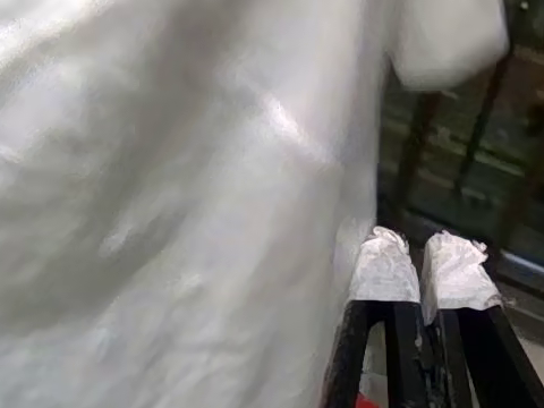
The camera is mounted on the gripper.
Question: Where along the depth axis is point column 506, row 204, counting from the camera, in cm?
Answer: 83 centimetres

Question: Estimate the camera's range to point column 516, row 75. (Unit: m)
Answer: 0.74 metres

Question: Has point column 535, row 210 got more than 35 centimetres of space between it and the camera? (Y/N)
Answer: Y

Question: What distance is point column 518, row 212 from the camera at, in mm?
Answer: 818 millimetres

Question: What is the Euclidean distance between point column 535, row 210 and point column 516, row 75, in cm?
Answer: 16 centimetres

